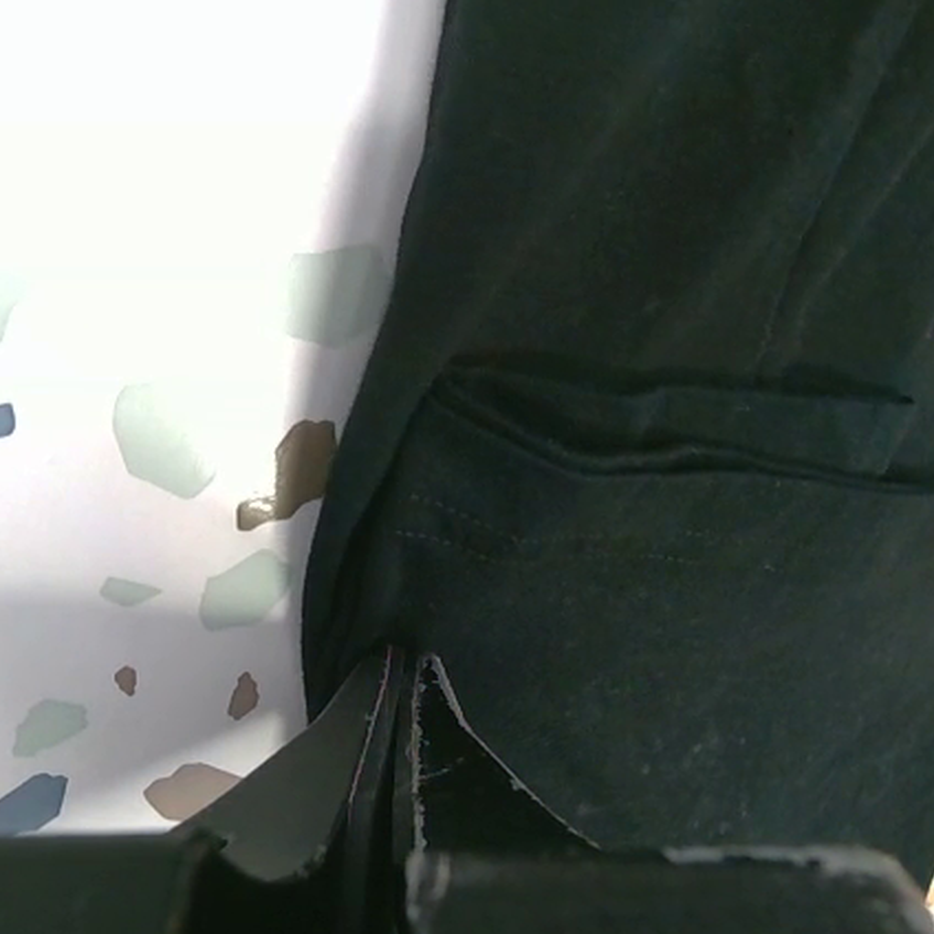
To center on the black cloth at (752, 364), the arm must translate right.
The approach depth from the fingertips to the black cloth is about 61 millimetres.
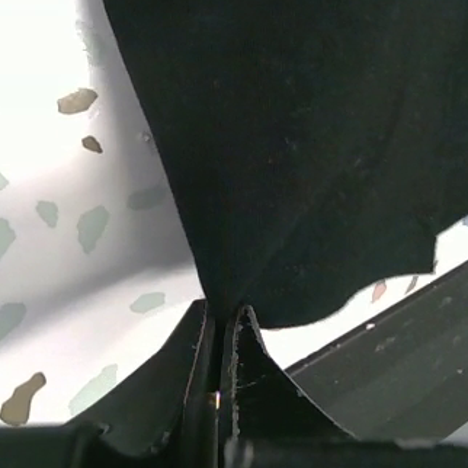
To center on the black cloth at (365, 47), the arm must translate right.
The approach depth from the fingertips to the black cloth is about 73 millimetres.
